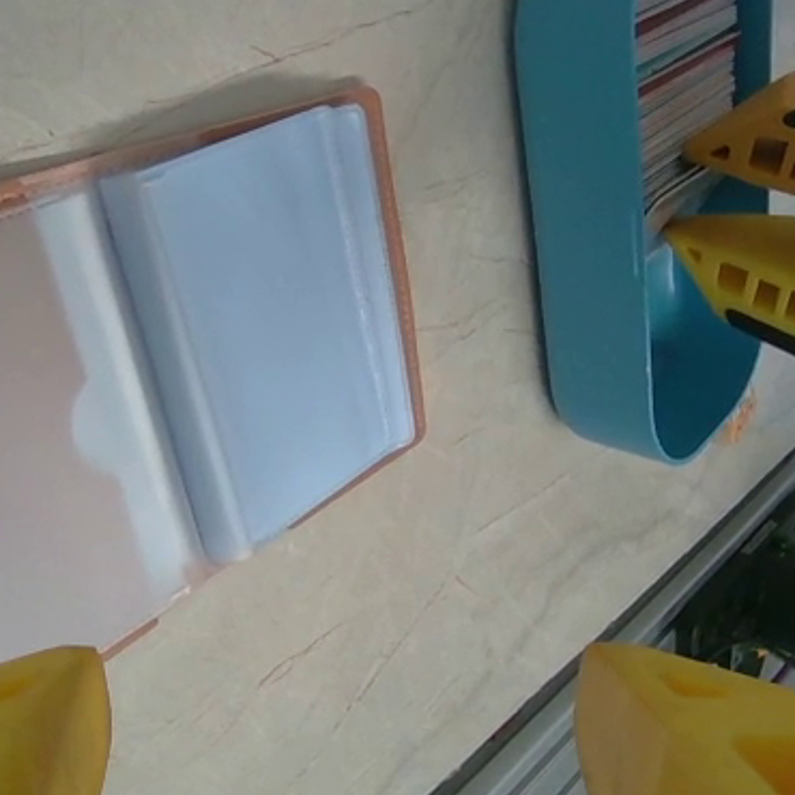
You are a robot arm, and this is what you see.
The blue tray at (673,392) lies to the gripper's right.
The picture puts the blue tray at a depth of 335 mm.
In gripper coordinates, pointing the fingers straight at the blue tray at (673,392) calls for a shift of 135 mm right and 82 mm down.
